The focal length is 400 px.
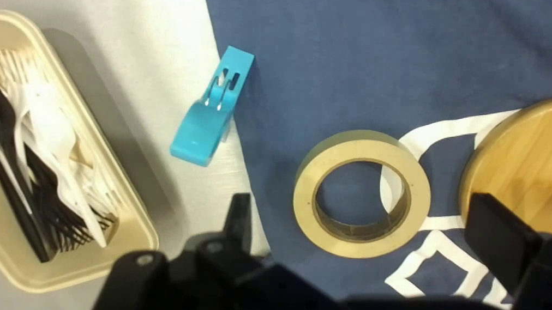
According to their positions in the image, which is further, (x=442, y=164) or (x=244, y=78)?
(x=442, y=164)

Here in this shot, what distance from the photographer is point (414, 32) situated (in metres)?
0.296

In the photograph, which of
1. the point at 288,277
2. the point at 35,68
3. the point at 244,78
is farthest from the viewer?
the point at 35,68

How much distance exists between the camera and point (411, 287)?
0.400 m

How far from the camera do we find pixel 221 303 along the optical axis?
4.58 inches

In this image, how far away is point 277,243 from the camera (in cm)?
38.8

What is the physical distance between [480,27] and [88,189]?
1.142ft

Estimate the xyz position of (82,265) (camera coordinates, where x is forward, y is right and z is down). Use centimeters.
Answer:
(38.2, -18.3, 10.5)

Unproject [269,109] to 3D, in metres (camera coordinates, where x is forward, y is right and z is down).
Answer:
(0.330, -0.006, -0.037)

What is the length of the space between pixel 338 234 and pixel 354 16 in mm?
188

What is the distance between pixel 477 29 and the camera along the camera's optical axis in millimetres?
291

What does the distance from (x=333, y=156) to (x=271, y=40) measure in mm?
104

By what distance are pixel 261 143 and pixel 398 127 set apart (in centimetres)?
11.5

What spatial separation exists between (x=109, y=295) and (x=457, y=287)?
383 millimetres

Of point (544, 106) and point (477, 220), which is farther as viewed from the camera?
point (544, 106)

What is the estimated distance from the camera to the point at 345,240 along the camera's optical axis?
361 millimetres

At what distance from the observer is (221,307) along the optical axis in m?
0.117

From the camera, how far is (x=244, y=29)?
305 millimetres

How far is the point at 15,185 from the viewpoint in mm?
369

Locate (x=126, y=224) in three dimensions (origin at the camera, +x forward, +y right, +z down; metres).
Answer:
(0.380, -0.141, 0.066)

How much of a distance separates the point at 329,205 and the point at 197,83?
6.28 inches

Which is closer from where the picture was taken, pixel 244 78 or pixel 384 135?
pixel 244 78

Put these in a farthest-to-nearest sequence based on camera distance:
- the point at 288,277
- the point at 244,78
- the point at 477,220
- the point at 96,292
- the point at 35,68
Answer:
the point at 96,292 > the point at 35,68 > the point at 244,78 > the point at 477,220 > the point at 288,277
